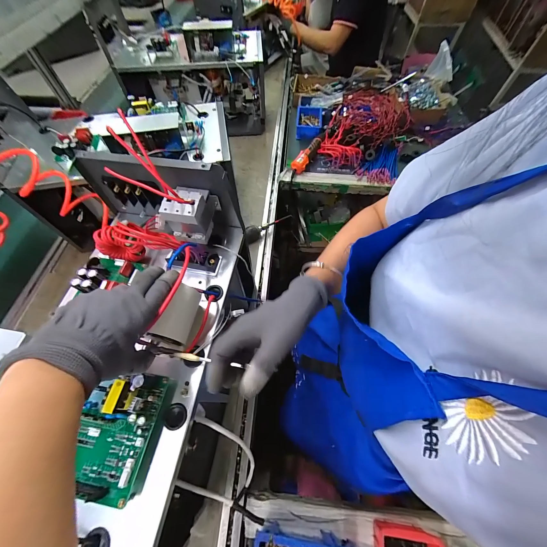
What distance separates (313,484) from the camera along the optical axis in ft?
2.136

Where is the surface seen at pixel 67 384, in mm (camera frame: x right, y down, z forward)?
(-152, 81, 176)

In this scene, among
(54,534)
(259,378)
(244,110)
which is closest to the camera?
(54,534)

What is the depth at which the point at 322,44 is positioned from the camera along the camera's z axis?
1.191 m

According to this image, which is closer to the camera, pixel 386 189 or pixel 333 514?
pixel 333 514

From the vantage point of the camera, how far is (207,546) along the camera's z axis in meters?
0.424

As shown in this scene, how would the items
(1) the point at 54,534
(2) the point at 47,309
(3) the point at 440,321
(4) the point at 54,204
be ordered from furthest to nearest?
(2) the point at 47,309, (4) the point at 54,204, (3) the point at 440,321, (1) the point at 54,534

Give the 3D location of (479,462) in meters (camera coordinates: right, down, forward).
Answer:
(0.110, 0.101, 0.127)

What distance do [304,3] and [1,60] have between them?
162.8 centimetres

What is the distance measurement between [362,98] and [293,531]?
1276 millimetres

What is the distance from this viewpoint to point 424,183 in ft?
0.866

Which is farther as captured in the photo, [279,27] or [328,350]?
[279,27]

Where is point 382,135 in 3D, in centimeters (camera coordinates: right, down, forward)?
(39.2, -49.6, 86.1)

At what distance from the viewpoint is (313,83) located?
3.544 ft

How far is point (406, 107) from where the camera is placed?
94.4 cm

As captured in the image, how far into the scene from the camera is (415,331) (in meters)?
0.197

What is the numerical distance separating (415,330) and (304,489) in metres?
0.737

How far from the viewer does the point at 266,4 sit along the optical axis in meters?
1.135

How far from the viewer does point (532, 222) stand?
0.141 metres

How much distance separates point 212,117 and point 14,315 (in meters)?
0.790

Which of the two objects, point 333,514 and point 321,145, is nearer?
point 333,514

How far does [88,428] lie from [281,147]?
1.009m

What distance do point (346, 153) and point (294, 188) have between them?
214mm
